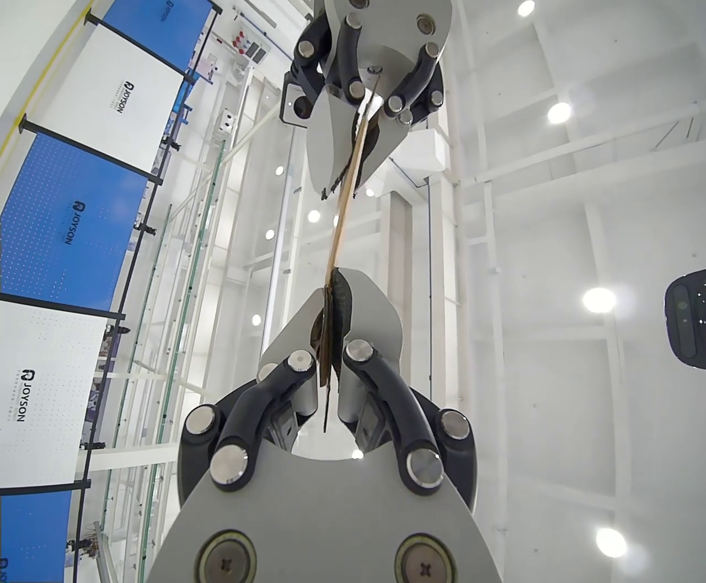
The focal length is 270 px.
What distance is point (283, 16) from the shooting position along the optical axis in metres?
2.63

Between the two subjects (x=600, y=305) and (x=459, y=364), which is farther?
(x=459, y=364)

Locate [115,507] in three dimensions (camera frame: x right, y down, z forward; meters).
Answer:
(-3.468, 3.547, 3.704)

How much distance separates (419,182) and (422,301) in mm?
1711

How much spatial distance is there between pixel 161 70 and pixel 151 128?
65.6 centimetres

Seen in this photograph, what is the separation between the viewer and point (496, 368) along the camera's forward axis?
10.618 ft

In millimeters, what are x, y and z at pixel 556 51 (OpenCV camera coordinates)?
(2521, -2638, 2737)

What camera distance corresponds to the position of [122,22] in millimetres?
2158

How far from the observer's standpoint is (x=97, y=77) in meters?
2.19

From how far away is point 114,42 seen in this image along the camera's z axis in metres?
2.26

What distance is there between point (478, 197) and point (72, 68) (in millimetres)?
4465

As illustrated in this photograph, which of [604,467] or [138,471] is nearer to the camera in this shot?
[604,467]

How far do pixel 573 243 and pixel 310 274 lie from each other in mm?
3730

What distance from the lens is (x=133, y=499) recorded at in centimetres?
384.2

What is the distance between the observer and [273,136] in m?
5.44

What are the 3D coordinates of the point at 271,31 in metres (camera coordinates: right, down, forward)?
(-0.748, -2.682, 2.747)

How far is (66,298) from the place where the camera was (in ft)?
6.64

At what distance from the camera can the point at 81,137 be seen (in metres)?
2.13

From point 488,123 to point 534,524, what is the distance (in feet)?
16.70

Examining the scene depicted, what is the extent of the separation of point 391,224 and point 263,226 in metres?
2.86

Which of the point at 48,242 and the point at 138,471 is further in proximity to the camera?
the point at 138,471
